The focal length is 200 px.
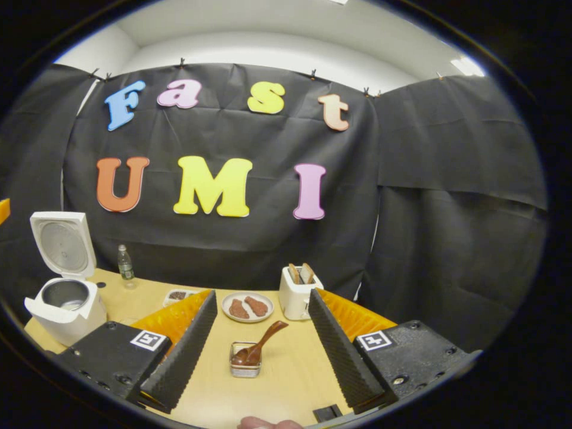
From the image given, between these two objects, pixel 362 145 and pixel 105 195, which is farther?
pixel 362 145

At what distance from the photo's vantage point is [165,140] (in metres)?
0.743

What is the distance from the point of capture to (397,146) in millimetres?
967

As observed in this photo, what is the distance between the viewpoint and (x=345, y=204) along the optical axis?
104.3 cm

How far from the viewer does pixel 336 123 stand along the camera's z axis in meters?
1.029

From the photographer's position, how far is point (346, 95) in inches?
40.95

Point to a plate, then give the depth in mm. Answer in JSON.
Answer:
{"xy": [249, 308], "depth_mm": 650}

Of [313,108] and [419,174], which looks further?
[313,108]

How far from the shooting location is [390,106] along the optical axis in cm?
96.9

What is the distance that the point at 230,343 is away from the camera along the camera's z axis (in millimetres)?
444

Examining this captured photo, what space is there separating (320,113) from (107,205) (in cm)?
130.5

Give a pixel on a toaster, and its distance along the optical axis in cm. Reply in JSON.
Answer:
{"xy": [300, 294], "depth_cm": 58.9}

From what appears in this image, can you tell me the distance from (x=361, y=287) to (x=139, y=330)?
1.247 m

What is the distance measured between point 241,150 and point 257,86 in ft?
1.602

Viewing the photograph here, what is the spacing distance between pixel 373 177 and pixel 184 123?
1.124 m

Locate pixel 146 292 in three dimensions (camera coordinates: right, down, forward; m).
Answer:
(-0.581, 0.382, 0.591)

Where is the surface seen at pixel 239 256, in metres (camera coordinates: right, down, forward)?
(-0.224, 0.232, 0.891)

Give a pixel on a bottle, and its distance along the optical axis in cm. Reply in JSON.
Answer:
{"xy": [124, 264], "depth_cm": 54.0}

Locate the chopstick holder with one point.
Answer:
[244,368]

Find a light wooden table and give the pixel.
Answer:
(291, 370)

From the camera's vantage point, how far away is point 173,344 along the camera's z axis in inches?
2.38

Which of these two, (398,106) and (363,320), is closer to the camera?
(363,320)
